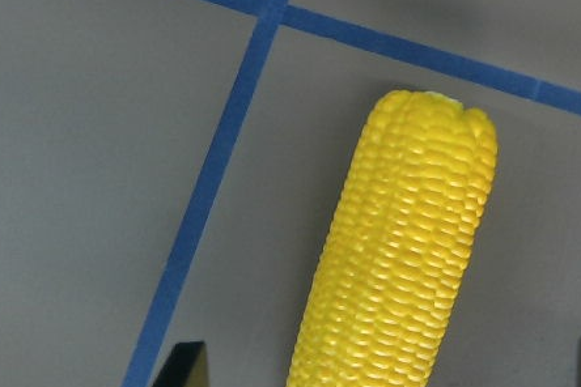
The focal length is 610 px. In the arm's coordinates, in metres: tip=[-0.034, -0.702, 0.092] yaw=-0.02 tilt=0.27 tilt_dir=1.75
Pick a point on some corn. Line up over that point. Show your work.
Corn: pixel (395, 255)
Where the gripper would land: (384, 331)
Error right in the image: about 0.004 m
Error up in the image: about 0.024 m
Image right, in the arm's axes = (cos(yaw), sin(yaw)) = (cos(-0.02), sin(-0.02)) = (1.000, -0.020)
Image up, in the arm's axes = (-sin(yaw), cos(yaw)) = (0.020, 1.000)
Move = error right * image right + error up * image up = 0.004 * (1.000, -0.020) + 0.024 * (0.020, 1.000) = (0.004, 0.024) m
New position = tip + move = (-0.034, -0.702) + (0.004, 0.024) = (-0.030, -0.678) m
Distance to move = sqrt(0.004^2 + 0.024^2) = 0.024 m
Already lined up (within 0.02 m)? 0.024 >= 0.02, so no
